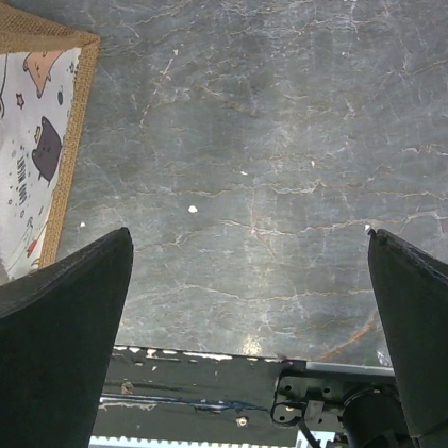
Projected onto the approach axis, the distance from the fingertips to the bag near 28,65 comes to 4.9 in.
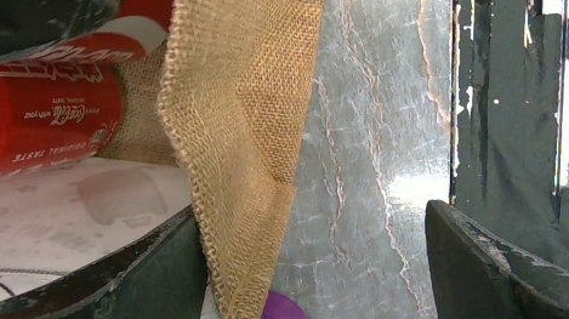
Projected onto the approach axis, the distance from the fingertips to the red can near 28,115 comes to 1.9 in.
